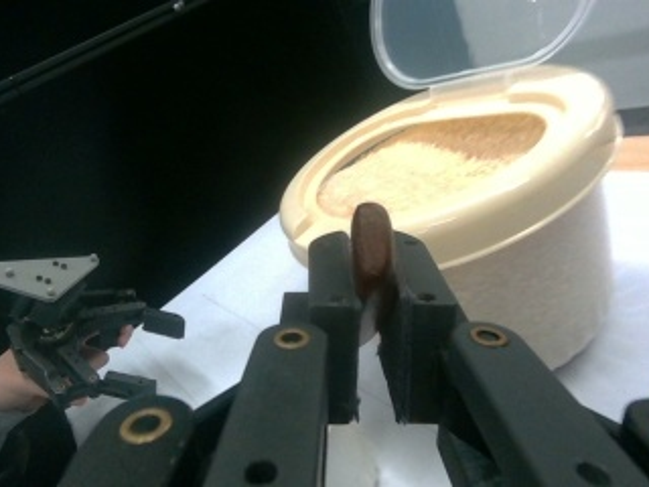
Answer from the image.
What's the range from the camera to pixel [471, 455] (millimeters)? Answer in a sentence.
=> Pixel [471, 455] lies at roughly 69 mm from the camera.
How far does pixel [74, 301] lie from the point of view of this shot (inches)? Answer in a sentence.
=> The estimated depth of pixel [74, 301] from the camera is 15.1 in.
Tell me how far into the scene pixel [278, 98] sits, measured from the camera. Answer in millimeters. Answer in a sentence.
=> Relative to the camera, pixel [278, 98] sits at a depth of 1403 mm.
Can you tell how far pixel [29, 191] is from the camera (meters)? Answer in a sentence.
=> Pixel [29, 191] is at a depth of 1.015 m.
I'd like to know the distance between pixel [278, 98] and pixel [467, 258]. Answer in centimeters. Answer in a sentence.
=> Pixel [467, 258] lies at a distance from pixel [278, 98] of about 131.1 cm.
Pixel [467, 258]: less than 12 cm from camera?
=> no
